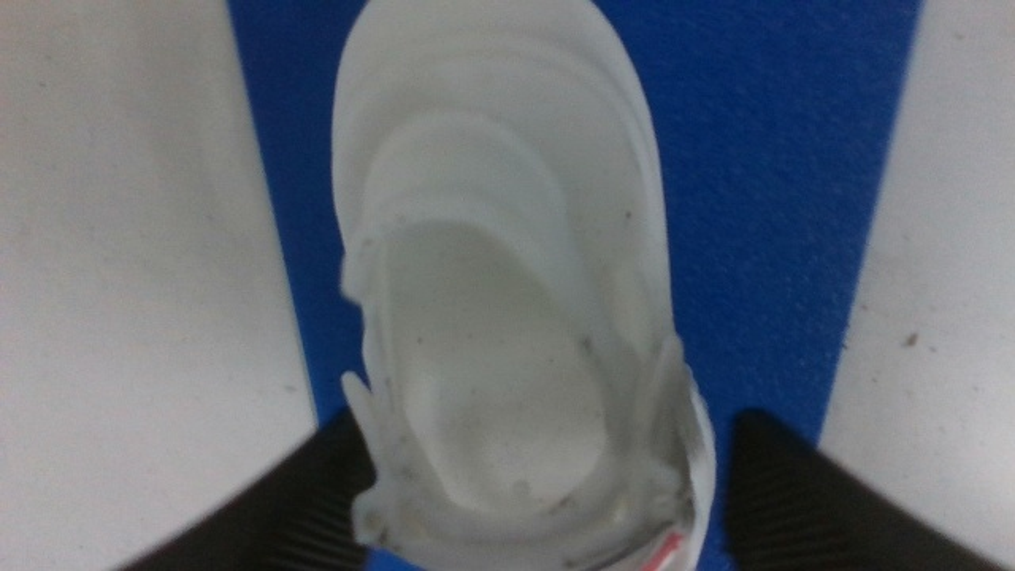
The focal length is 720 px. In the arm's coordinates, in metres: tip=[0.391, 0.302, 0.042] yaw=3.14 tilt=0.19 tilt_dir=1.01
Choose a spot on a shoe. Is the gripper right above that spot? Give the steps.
Shoe: pixel (494, 319)
Going straight down, the gripper lands at: (552, 416)
Error right in the image ≈ -0.011 m
Error up in the image ≈ 0.017 m
Image right, in the arm's axes = (cos(yaw), sin(yaw)) = (cos(3.14), sin(3.14)) = (-1.000, 0.002)
Image up, in the arm's axes = (-sin(yaw), cos(yaw)) = (-0.002, -1.000)
Move = error right * image right + error up * image up = -0.011 * (-1.000, 0.002) + 0.017 * (-0.002, -1.000) = (0.011, -0.017) m
Goal = tip + move = (0.391, 0.302) + (0.011, -0.017) = (0.402, 0.285) m
Distance to move = sqrt(0.011^2 + (-0.017)^2) = 0.02025 m
Lined up (within 0.02 m)? 0.02025 >= 0.02, so no
